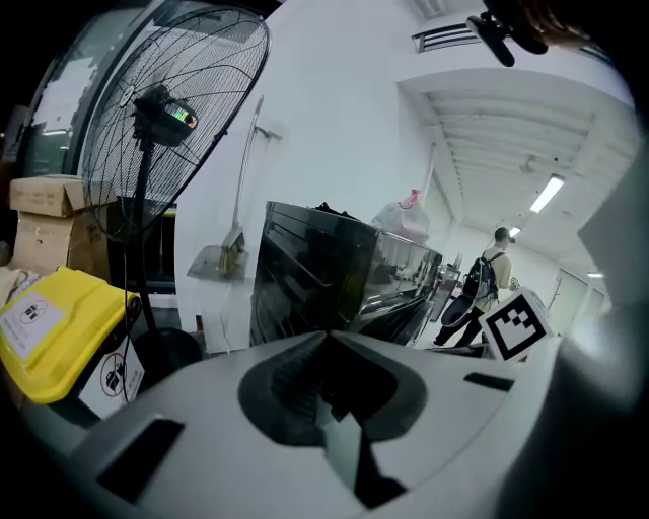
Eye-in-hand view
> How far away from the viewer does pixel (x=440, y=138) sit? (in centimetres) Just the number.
152.9
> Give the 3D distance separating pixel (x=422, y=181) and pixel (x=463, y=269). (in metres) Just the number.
4.118
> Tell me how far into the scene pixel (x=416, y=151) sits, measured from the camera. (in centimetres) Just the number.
141.5
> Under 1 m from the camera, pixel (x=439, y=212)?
No
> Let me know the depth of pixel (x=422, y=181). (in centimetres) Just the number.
172.5
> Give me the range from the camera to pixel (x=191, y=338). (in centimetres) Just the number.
69.1
